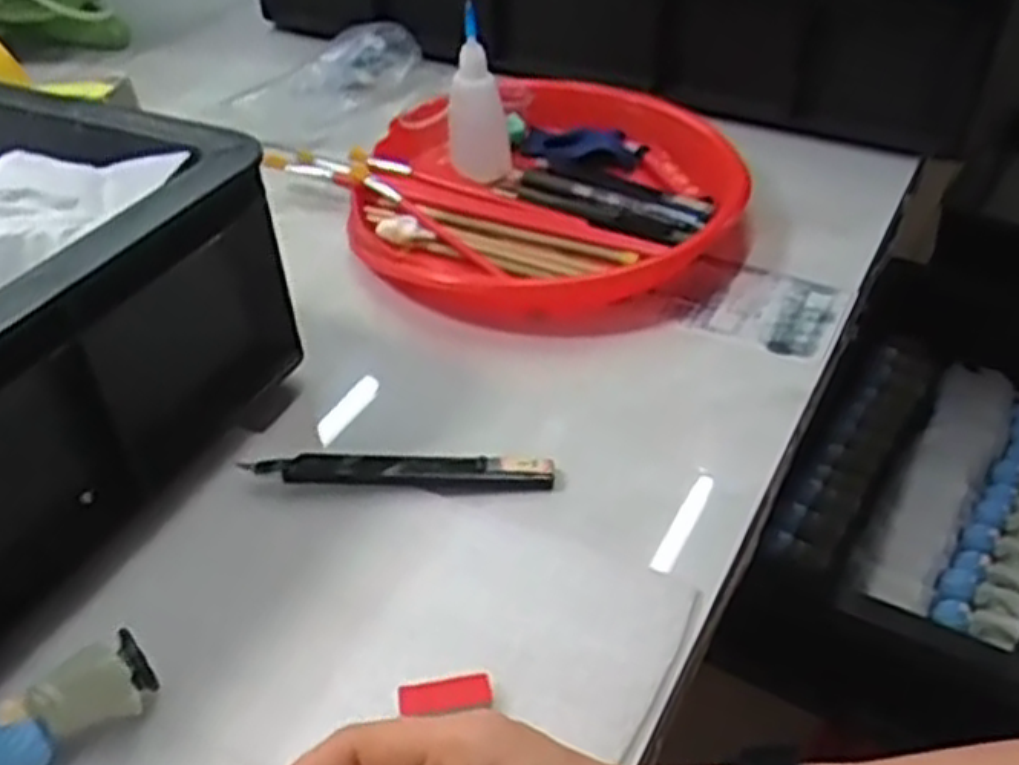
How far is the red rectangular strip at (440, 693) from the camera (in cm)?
38.0
